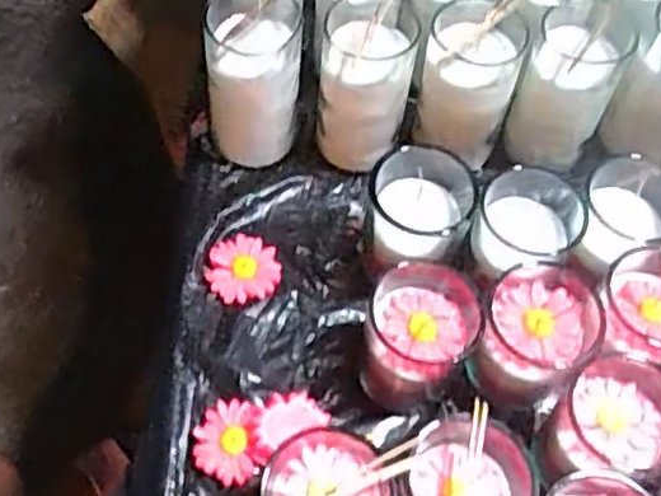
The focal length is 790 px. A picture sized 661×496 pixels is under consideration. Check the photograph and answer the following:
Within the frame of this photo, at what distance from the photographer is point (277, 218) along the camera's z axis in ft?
1.977

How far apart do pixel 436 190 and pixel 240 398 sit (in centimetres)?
19.5

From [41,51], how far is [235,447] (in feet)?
4.102

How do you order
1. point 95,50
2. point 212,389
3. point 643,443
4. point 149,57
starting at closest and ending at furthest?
1. point 643,443
2. point 212,389
3. point 149,57
4. point 95,50

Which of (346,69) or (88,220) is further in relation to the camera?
(88,220)

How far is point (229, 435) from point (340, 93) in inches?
9.60

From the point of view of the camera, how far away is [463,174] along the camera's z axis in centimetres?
55.4

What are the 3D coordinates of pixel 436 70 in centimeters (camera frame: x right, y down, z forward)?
(7.4, -12.4, 55.3)

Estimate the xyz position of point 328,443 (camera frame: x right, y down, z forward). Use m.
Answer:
(-0.001, 0.110, 0.449)

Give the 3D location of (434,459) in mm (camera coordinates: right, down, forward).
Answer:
(59, 120, 451)

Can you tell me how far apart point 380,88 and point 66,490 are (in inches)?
32.85

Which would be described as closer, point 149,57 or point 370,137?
point 370,137

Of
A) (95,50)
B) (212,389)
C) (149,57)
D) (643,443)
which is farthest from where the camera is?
(95,50)

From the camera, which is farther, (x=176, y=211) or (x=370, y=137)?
(x=176, y=211)

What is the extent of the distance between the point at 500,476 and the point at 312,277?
0.660 feet

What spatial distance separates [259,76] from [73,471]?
0.799 metres

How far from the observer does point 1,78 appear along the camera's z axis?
1535 millimetres

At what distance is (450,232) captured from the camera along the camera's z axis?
0.517 meters

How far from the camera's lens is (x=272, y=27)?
54.5 cm

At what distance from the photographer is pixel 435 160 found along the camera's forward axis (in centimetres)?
54.7

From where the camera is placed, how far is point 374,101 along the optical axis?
559 mm

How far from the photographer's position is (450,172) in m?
0.554

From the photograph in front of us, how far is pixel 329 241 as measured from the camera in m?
0.599
